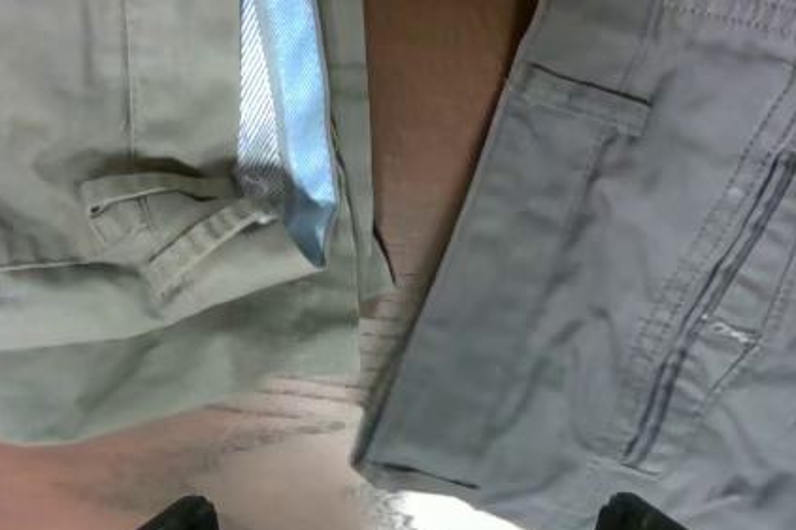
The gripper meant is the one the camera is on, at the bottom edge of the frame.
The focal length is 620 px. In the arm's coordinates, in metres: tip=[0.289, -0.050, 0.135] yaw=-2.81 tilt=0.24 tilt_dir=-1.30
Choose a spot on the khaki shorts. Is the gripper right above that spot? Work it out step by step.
Khaki shorts: pixel (10, 197)
Where the gripper would land: (401, 314)
Error right in the picture ≈ -0.129 m
Error up in the picture ≈ 0.046 m
Picture right, in the arm's axes = (cos(yaw), sin(yaw)) = (cos(-2.81), sin(-2.81)) = (-0.946, -0.326)
Picture up, in the arm's axes = (-sin(yaw), cos(yaw)) = (0.326, -0.946)
Move = error right × picture right + error up × picture up = -0.129 × (-0.946, -0.326) + 0.046 × (0.326, -0.946) = (0.137, -0.001) m
Goal = tip + move = (0.289, -0.050) + (0.137, -0.001) = (0.426, -0.051) m
Length of the move = √(0.137² + (-0.001)²) = 0.137 m
Lined up (within 0.02 m)? 0.137 ≥ 0.02, so no
